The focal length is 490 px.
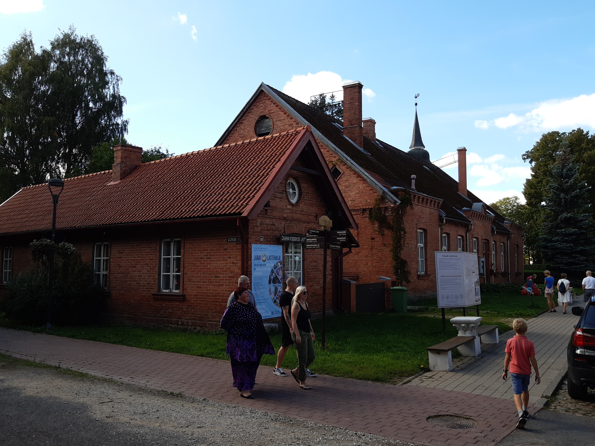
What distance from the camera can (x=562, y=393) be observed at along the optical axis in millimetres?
7703

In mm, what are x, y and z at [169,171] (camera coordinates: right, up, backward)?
(-4441, 1781, -17125)

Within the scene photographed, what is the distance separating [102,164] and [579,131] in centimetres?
3989

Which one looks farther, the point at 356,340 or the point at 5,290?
the point at 5,290

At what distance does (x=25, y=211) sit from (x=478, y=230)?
24786 mm

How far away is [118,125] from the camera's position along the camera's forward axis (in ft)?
122

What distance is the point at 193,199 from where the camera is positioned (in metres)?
13.9

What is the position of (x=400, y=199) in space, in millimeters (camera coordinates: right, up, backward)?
(4321, 993, -20672)

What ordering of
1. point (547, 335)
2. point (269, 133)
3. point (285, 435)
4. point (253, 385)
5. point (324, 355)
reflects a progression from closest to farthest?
1. point (285, 435)
2. point (253, 385)
3. point (324, 355)
4. point (547, 335)
5. point (269, 133)

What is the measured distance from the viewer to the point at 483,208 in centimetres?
3144

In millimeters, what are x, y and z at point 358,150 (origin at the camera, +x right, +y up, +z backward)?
(3011, 3587, -24531)

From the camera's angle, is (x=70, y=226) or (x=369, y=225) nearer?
(x=70, y=226)

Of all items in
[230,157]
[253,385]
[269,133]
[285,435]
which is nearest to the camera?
[285,435]

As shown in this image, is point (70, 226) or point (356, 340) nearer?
point (356, 340)

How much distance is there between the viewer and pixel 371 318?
51.3 ft

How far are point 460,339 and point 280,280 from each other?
5233 mm

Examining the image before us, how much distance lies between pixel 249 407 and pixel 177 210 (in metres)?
8.07

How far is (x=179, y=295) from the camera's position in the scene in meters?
13.5

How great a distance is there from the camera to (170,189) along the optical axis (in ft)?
50.7

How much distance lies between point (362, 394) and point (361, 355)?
8.51 ft

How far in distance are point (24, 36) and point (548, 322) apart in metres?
36.6

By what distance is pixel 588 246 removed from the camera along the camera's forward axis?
34219 millimetres

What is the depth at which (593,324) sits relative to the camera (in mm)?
6848
